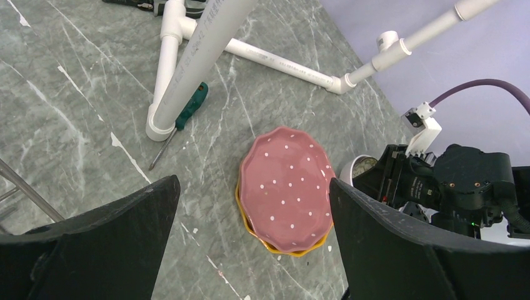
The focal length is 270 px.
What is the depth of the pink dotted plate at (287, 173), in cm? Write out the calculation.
Actual size ≈ 19.4 cm
Edge pixels: (287, 127), (287, 252)
Size in the image = 252 − 127 = 125 px
Distance = focal length × actual size ÷ size in the image = 270 × 19.4 ÷ 125 = 41.9 cm
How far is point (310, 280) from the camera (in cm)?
44.2
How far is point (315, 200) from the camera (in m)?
0.465
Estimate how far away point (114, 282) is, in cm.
8.7
